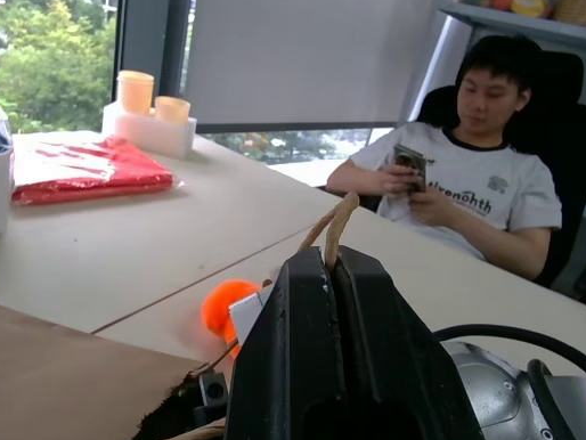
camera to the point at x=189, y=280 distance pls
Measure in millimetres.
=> 450 millimetres
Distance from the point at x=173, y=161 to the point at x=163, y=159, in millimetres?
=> 18 millimetres
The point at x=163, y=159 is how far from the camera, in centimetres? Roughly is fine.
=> 77 centimetres
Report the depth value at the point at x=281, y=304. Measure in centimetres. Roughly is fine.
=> 7 centimetres
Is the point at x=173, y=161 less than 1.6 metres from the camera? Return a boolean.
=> true
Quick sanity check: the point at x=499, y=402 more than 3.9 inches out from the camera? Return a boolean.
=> true
